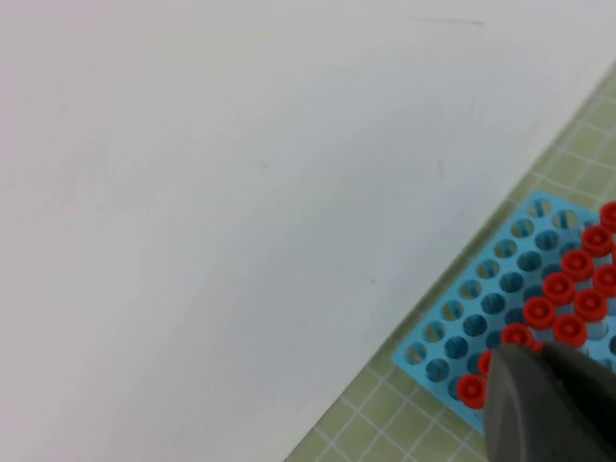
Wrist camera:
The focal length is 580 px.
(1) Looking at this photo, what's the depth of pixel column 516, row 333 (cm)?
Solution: Estimated at 58.1 cm.
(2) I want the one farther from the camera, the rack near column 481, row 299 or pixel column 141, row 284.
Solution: That's the rack near column 481, row 299.
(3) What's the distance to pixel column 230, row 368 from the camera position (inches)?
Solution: Estimated at 22.6 in.
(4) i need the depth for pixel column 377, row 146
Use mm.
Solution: About 558 mm from the camera.
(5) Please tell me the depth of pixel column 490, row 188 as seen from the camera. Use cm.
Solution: It's about 73.0 cm away.
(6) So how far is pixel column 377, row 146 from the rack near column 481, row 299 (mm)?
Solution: The distance is about 219 mm.
